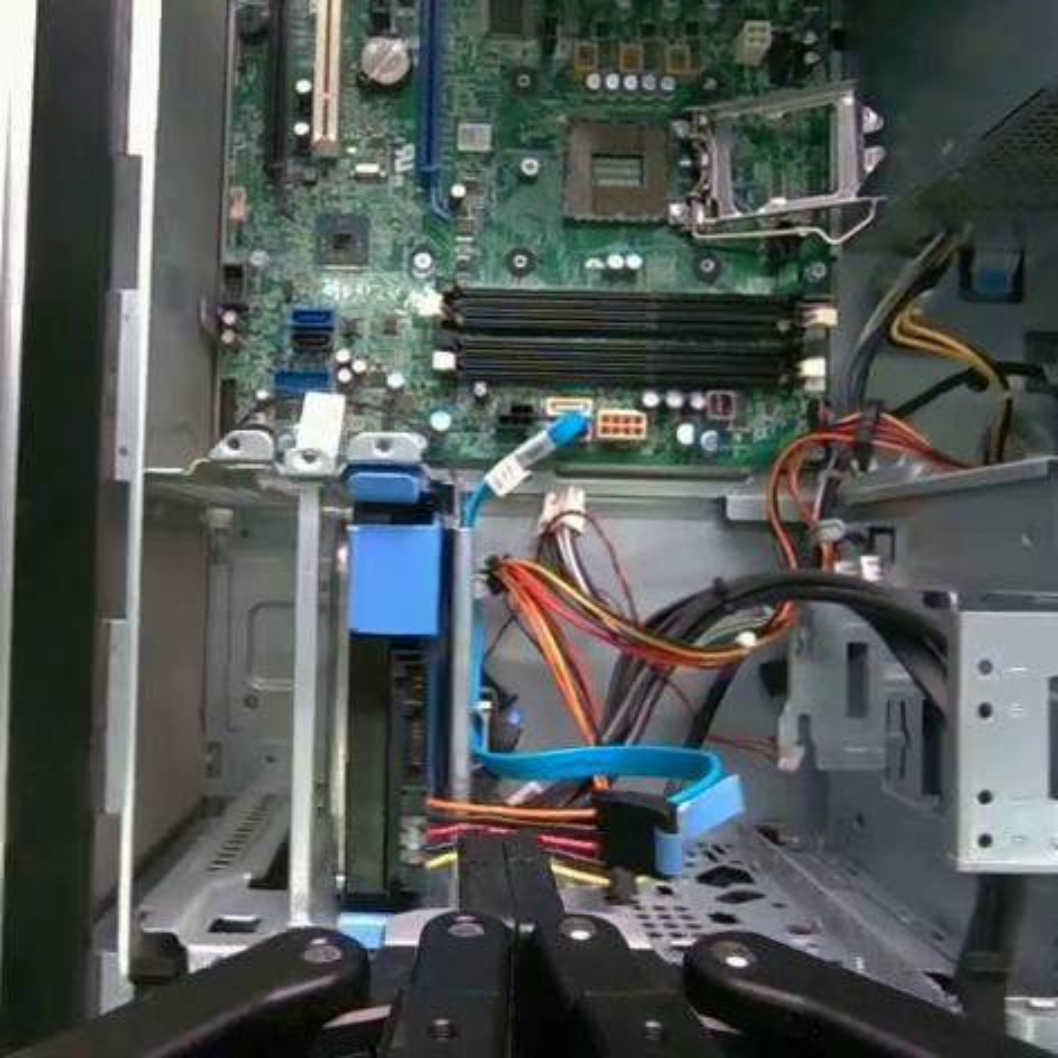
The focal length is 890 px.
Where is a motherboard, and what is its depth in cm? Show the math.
Location: (467, 252)
Edge pixels: (225, 215), (794, 226)
Size in the image = √((794 - 225)² + (226 - 215)²) = 569 px
Actual size ≈ 22.6 cm
Depth = focal length × actual size / size in the image = 890 × 22.6 / 569 = 35.3 cm
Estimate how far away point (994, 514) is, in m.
0.25
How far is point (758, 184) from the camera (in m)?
0.36
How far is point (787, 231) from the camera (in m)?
0.34
